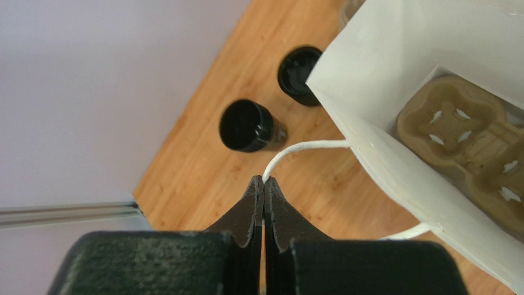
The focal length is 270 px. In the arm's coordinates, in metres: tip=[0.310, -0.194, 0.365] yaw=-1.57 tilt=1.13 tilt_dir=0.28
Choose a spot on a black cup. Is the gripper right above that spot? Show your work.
Black cup: pixel (299, 62)
Where the gripper would land: (371, 193)
Error right in the image ≈ -0.092 m
Error up in the image ≈ 0.225 m
Image right, in the arm's axes = (cos(yaw), sin(yaw)) = (cos(-1.57), sin(-1.57)) = (0.001, -1.000)
Image up, in the arm's axes = (-sin(yaw), cos(yaw)) = (1.000, 0.001)
Move = error right × image right + error up × image up = -0.092 × (0.001, -1.000) + 0.225 × (1.000, 0.001) = (0.225, 0.092) m
Target = tip + move = (0.310, -0.194) + (0.225, 0.092) = (0.535, -0.102) m
Distance to move = √(0.225² + 0.092²) = 0.243 m
Lined up (within 0.02 m)? 0.243 ≥ 0.02, so no
